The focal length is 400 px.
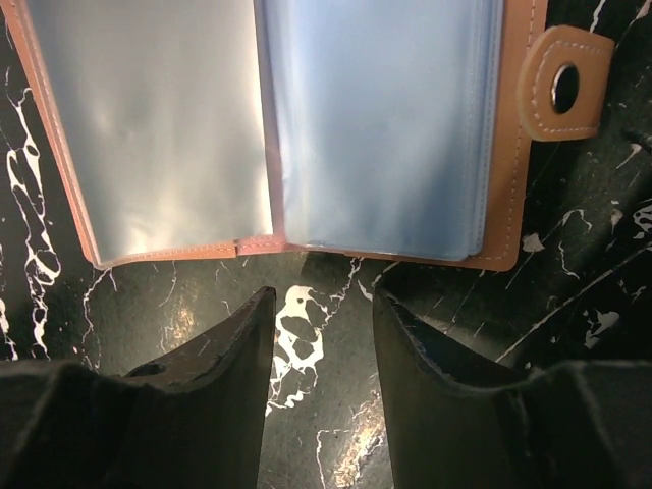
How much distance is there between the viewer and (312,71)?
12.3cm

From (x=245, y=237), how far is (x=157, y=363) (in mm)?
74

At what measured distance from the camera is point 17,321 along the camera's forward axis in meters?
0.256

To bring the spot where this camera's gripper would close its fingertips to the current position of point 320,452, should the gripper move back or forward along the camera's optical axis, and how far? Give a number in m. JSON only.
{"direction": "forward", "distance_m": 0.047}

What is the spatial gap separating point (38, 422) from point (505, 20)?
0.123 metres

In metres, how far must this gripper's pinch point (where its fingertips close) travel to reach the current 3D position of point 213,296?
0.064

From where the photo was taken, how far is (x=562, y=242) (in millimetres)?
123

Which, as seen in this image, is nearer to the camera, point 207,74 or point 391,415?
point 391,415

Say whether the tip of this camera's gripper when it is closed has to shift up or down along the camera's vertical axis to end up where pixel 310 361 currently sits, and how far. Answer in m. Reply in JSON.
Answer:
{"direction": "down", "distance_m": 0.031}

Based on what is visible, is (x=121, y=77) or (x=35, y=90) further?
(x=35, y=90)

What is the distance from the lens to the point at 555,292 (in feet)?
0.424

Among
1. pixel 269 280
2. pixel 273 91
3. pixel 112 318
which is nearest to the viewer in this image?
pixel 273 91

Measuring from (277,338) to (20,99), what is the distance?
0.165 m

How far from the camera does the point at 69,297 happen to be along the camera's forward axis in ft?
0.743

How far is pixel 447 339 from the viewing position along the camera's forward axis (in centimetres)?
9.5

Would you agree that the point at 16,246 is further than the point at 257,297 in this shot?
Yes

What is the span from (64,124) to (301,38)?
87mm

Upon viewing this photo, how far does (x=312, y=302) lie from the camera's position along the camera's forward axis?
166 mm

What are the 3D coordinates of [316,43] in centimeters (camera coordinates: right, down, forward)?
(-0.4, -6.2, 12.0)

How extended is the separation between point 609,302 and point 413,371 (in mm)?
83

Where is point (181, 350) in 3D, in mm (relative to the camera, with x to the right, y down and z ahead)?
(-34, 23, 90)

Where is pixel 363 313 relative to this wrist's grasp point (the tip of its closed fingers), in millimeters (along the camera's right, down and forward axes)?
(15, 6, 9)

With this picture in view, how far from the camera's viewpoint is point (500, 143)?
112 mm

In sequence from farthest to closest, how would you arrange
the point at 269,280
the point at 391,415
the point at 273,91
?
the point at 269,280
the point at 273,91
the point at 391,415

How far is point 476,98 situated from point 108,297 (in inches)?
7.98

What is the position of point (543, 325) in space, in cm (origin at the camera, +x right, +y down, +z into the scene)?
(7.2, 2.6, 13.4)

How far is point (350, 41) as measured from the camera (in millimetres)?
116
